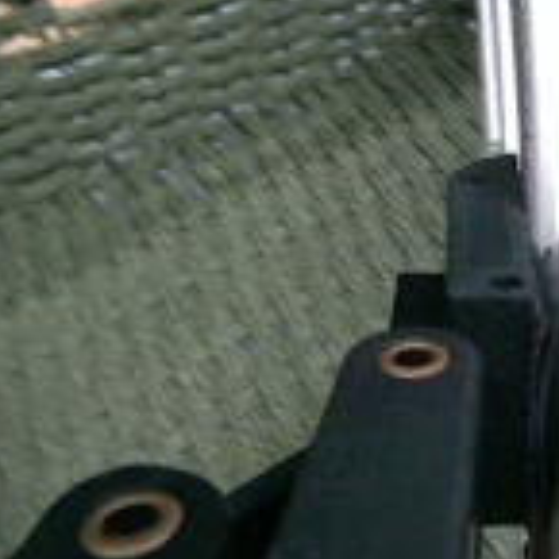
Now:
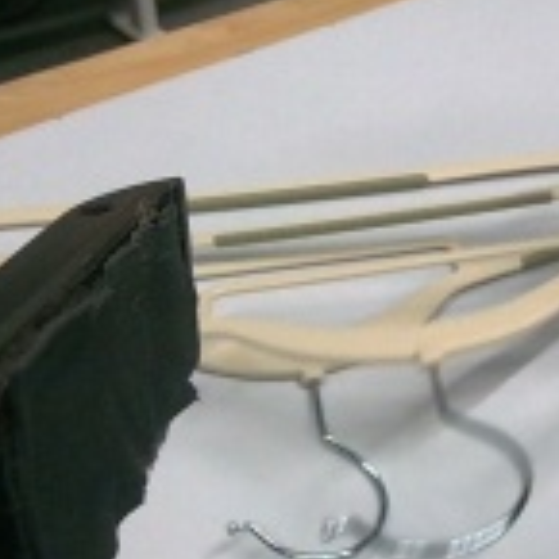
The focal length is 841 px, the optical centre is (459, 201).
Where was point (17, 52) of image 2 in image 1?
out of view
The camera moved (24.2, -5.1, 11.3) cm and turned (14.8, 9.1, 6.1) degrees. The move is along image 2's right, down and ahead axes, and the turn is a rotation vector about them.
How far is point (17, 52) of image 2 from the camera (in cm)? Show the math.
Same point in image 1: out of view, so can't triangulate
Depth ~ 186.5 cm
